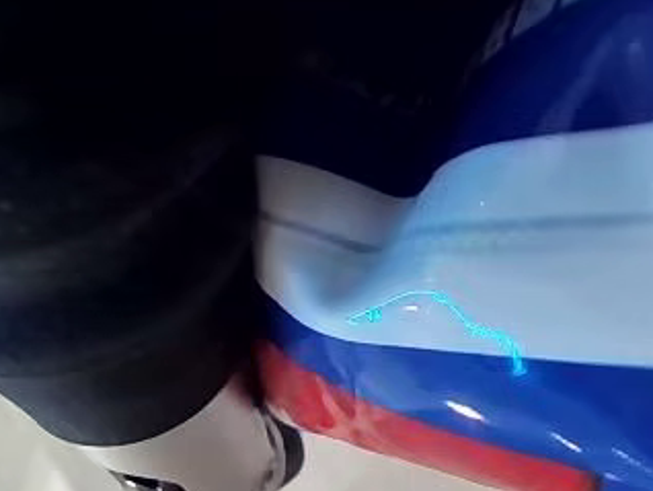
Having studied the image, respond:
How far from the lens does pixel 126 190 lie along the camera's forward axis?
0.075m

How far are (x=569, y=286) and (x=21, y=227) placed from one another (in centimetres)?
5.9

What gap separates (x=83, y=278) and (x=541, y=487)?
60 millimetres

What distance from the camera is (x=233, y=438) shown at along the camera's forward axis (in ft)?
0.327

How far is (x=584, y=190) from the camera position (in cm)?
5.0

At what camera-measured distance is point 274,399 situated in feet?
0.274

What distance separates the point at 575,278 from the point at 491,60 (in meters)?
0.026

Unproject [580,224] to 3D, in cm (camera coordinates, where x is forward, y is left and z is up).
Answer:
(4.9, -2.1, 0.2)

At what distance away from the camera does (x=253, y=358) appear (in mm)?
90

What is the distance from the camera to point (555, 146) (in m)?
0.052

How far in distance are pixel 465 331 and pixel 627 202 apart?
1.8 centimetres

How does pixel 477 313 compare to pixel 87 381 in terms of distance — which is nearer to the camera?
pixel 477 313

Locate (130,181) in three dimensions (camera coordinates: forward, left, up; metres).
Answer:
(0.075, 0.022, 0.007)

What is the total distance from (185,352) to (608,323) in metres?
0.060

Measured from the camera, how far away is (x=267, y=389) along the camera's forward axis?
0.085m

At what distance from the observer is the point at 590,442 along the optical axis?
0.156 feet

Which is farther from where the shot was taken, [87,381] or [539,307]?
[87,381]

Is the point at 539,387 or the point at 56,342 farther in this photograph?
the point at 56,342

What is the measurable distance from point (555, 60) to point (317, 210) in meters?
0.033

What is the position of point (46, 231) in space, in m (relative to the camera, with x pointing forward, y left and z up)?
(0.075, 0.031, 0.001)

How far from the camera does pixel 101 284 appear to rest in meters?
0.083
